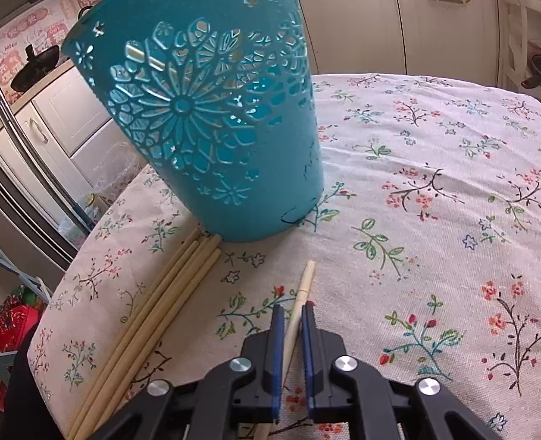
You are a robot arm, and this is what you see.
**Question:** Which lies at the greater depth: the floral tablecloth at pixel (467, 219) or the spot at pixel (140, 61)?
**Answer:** As for the floral tablecloth at pixel (467, 219) and the spot at pixel (140, 61), the farther away is the floral tablecloth at pixel (467, 219).

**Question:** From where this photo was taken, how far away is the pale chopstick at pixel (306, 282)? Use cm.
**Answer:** From the viewpoint of this photo, the pale chopstick at pixel (306, 282) is 14 centimetres away.

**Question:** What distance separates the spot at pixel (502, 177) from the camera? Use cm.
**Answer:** Measured from the camera, the spot at pixel (502, 177) is 14 centimetres away.

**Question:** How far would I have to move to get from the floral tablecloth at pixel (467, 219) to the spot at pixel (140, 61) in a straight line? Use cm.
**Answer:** The real-world distance between the floral tablecloth at pixel (467, 219) and the spot at pixel (140, 61) is approximately 18 centimetres.

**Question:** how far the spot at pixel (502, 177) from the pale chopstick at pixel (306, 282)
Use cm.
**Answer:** The 3D distance between the spot at pixel (502, 177) and the pale chopstick at pixel (306, 282) comes to 16 centimetres.

